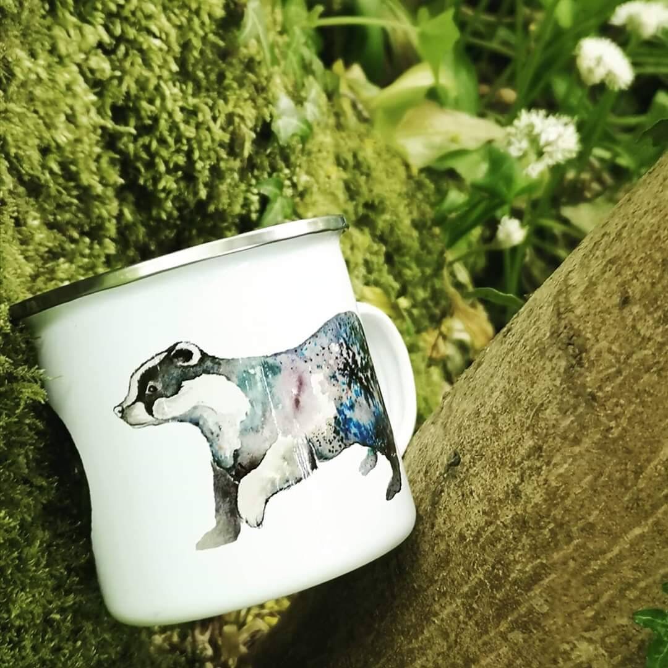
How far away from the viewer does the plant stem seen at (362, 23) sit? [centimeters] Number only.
40.4
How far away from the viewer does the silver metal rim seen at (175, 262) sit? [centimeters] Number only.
25.6
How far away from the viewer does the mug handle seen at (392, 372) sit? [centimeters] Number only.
31.5
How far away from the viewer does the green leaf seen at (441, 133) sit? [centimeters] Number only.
42.1
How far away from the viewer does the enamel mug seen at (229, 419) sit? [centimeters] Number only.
26.4
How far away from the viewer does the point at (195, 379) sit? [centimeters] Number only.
26.3
